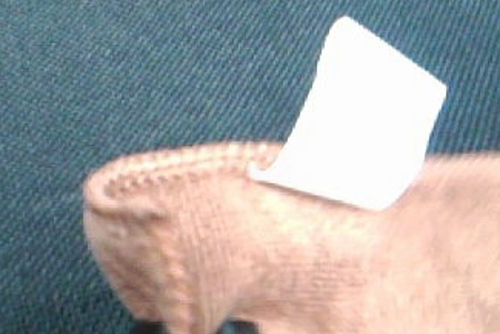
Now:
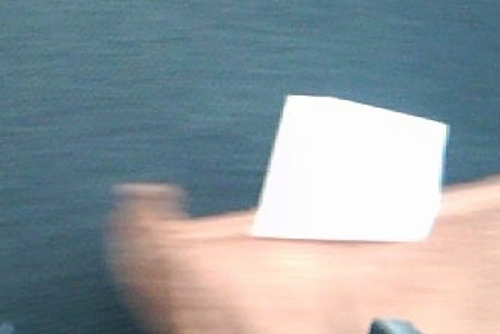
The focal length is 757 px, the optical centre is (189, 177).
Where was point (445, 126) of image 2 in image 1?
moved
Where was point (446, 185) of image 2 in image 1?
moved
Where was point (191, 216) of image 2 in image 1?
moved
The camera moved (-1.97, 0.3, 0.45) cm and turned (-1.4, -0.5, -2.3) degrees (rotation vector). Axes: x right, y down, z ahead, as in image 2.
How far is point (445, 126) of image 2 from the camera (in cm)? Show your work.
Same point in image 1: it moved, so can't triangulate
Estimated depth: about 18.9 cm
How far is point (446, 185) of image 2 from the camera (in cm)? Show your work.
Same point in image 1: it moved, so can't triangulate
Estimated depth: about 17.8 cm
